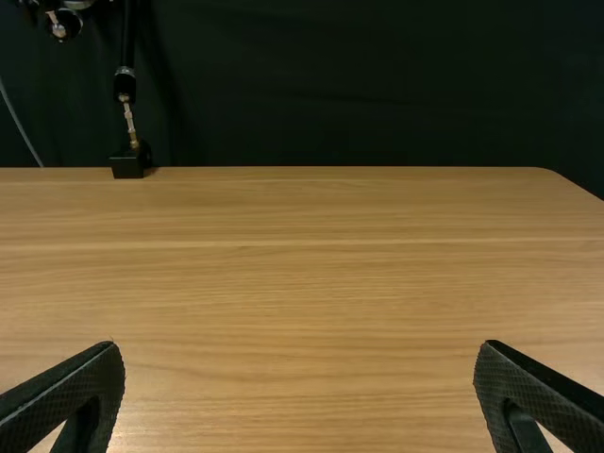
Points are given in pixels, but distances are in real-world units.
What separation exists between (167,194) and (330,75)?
1.148 ft

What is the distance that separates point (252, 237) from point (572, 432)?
382 mm

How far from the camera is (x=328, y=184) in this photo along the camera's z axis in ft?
1.836

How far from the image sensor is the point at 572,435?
0.062 metres

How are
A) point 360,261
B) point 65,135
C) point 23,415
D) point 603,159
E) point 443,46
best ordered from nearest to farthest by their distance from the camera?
1. point 23,415
2. point 360,261
3. point 443,46
4. point 65,135
5. point 603,159

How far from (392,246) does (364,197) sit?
124 mm

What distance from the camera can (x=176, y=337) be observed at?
0.300 meters

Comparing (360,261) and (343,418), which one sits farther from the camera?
(360,261)

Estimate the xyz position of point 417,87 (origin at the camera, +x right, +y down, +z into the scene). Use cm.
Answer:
(21.6, -25.0, 64.8)

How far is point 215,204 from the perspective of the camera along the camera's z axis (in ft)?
1.638

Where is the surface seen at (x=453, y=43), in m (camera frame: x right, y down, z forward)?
(0.266, -0.312, 0.613)

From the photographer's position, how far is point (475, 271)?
379 mm

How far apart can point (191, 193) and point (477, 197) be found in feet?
1.349

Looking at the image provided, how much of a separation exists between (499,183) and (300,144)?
1.144ft

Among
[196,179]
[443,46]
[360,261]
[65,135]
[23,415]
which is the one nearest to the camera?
[23,415]

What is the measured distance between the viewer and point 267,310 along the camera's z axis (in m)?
0.327

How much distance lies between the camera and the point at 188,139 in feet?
2.294

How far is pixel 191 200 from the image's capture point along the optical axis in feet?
1.663

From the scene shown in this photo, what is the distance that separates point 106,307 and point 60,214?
8.49 inches

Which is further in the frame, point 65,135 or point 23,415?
point 65,135

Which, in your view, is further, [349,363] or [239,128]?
[239,128]

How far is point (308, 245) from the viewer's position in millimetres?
418

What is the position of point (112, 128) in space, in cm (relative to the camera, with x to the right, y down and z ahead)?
(-33.1, -18.0, 65.8)
